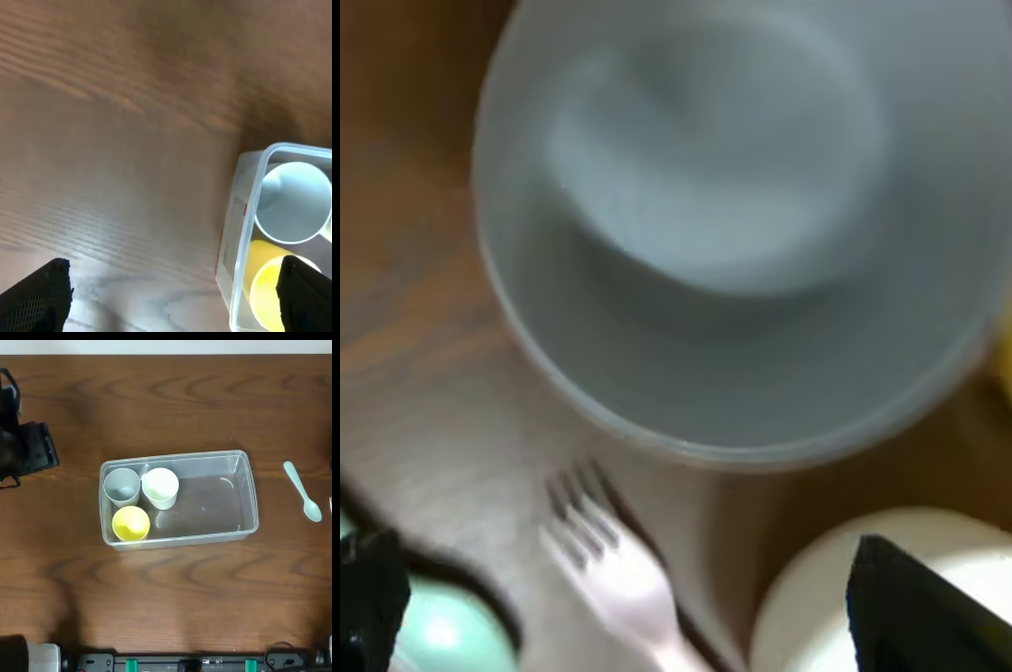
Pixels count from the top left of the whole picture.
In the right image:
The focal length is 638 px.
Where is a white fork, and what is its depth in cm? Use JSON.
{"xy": [625, 569], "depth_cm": 19.5}
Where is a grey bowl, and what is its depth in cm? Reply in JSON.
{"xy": [752, 216], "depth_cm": 17.4}
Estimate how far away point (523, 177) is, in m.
0.167
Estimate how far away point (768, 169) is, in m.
0.172
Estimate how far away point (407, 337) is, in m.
0.175
